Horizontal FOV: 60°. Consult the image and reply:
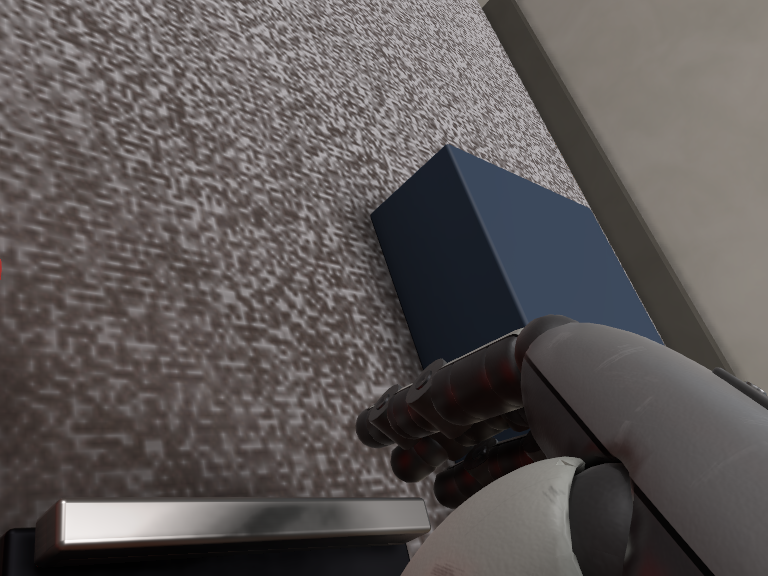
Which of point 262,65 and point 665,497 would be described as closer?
point 665,497

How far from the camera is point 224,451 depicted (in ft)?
0.703

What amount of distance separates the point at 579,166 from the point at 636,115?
0.379m

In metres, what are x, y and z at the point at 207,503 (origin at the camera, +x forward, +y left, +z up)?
(0.172, 0.046, -0.056)

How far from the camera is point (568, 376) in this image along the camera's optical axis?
94 mm

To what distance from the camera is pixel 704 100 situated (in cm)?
320.0

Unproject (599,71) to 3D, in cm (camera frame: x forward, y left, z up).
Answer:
(363.6, -118.5, 119.0)

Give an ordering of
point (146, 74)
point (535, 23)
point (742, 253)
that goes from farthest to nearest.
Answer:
1. point (535, 23)
2. point (742, 253)
3. point (146, 74)

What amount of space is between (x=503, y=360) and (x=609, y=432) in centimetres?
4.5

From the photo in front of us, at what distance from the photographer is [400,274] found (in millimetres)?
327

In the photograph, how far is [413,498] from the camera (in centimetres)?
22.3

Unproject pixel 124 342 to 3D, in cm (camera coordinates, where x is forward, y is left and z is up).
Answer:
(21.1, 8.3, -1.7)

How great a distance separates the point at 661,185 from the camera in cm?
329.3

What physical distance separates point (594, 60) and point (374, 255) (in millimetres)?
3747

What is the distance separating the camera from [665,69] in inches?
132.47

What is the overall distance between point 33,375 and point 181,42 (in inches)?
7.81

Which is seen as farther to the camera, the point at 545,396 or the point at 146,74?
the point at 146,74

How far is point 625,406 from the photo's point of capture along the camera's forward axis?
3.17 inches

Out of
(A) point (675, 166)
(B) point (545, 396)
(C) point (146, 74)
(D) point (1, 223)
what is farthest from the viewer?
(A) point (675, 166)

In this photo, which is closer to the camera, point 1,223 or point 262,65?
point 1,223

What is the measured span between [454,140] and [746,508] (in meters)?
0.447

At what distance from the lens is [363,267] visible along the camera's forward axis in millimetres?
322
